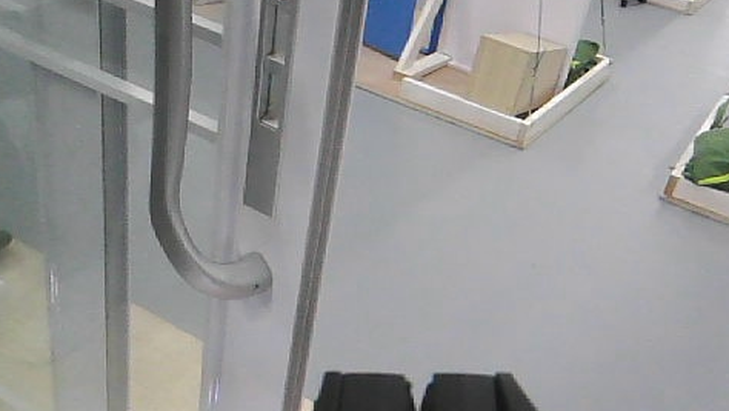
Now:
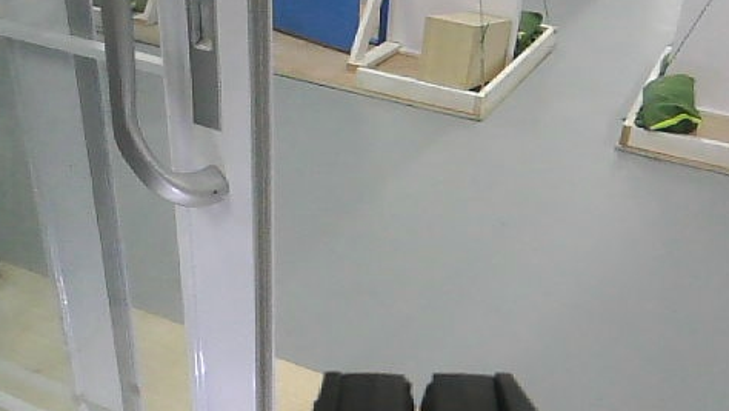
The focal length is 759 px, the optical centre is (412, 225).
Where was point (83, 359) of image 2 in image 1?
[72, 407]
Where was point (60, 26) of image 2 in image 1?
[91, 56]
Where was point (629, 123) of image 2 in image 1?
[677, 174]
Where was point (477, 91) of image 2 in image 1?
[523, 118]
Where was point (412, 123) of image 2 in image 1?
[452, 143]
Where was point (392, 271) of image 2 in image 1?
[413, 303]
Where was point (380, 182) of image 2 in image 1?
[412, 202]
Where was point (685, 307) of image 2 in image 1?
[715, 385]
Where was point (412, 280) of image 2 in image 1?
[433, 316]
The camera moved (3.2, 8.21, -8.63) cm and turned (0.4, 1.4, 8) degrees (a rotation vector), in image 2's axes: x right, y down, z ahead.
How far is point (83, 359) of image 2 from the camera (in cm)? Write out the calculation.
In image 1: (72, 407)
Lens distortion: small
With the camera's turn undone = (72, 407) rotated by (-0.4, -1.4, -8) degrees = (78, 462)
Disparity in y = 462 - 359 = 103 px
Pixels from centre = 462 - 225 = 237 px
Depth = (focal length · move down - pixels from centre · move ahead) / disparity = (759 · 8.21 - 237 · (-8.63)) / 103 = (6231.39 - (-2045.31)) / 103 = 8276.7 / 103 = 80.4 cm
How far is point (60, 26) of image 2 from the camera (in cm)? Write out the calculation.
In image 1: (91, 56)
Lens distortion: small
With the camera's turn undone = (91, 56) rotated by (-0.4, -1.4, -8) degrees = (49, 108)
Disparity in y = 108 - 26 = 82 px
Pixels from centre = 108 - 225 = -117 px
Depth = (focal length · move down - pixels from centre · move ahead) / disparity = (759 · 8.21 - (-117) · (-8.63)) / 82 = (6231.39 - 1009.71) / 82 = 5221.68 / 82 = 63.7 cm
